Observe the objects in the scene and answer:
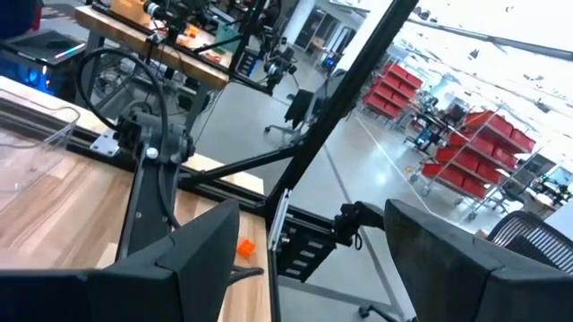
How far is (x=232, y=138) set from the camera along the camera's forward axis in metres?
2.997

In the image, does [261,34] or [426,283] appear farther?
[261,34]

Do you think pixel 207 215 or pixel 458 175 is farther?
pixel 458 175

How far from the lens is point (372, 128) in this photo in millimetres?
5677

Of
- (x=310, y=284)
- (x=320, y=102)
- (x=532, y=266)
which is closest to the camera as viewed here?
(x=532, y=266)

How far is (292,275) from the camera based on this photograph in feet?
2.894

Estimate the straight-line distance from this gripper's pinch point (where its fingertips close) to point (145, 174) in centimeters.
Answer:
23.1

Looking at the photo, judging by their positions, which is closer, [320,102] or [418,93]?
[320,102]

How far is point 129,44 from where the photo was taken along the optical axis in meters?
1.452

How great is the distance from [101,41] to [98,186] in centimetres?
126.0

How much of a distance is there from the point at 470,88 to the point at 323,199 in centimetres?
364.1

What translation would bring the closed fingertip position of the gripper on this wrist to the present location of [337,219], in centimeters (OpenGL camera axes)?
(13.8, -14.8, -75.8)

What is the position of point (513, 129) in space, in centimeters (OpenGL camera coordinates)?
(300.3, 45.8, -382.9)

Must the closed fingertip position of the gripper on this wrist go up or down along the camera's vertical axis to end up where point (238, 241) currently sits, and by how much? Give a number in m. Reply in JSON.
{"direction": "down", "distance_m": 0.157}

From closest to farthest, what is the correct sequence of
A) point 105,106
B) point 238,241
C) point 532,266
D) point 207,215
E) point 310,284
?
1. point 532,266
2. point 207,215
3. point 238,241
4. point 310,284
5. point 105,106

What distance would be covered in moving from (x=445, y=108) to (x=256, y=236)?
5451 millimetres

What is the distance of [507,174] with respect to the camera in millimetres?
4075

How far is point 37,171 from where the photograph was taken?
0.539 m

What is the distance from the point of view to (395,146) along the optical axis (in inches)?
214.36

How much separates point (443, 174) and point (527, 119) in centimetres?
136.1

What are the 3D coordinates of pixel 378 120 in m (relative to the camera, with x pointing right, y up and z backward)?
(1.755, 0.845, -5.662)

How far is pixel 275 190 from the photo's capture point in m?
0.739

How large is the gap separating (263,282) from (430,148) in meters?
5.423

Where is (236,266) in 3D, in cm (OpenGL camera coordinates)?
(-10.5, -21.0, -59.2)

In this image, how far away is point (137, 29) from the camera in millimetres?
1508

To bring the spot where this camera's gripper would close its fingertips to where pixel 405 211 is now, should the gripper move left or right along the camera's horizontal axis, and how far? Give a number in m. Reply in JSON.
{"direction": "right", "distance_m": 0.027}

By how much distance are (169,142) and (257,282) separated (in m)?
0.388
